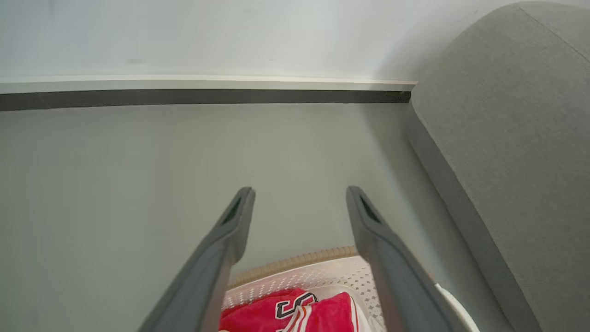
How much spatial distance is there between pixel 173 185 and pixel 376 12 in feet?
1.60

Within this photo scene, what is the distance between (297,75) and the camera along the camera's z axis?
49.6 centimetres

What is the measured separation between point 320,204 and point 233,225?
352 millimetres

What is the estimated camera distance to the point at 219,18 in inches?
14.14

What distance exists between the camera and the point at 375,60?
0.50m

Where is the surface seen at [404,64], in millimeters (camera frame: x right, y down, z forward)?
(266, -271, 533)

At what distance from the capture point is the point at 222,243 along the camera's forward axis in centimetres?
7.6

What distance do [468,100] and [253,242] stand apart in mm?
420

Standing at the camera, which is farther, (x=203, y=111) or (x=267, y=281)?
(x=203, y=111)

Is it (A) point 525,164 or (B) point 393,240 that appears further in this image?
(A) point 525,164

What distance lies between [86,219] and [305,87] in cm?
47.4

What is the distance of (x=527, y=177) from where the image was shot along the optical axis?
0.942ft

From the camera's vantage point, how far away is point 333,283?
1.005 ft

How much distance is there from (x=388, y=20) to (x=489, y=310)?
571 millimetres

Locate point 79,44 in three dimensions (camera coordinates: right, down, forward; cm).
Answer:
(-34.4, -21.1, 33.4)

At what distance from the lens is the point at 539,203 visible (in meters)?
0.28

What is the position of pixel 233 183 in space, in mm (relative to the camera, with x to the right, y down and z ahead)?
(-112, 13, 412)

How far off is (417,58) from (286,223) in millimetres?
495

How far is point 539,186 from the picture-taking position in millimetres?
275

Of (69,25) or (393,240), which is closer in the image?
(393,240)

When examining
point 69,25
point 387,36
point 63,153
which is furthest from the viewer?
point 387,36

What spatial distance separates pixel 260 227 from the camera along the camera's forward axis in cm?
38.1

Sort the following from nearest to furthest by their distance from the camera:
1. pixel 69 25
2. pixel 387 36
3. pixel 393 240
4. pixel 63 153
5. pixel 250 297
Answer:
1. pixel 393 240
2. pixel 250 297
3. pixel 69 25
4. pixel 63 153
5. pixel 387 36
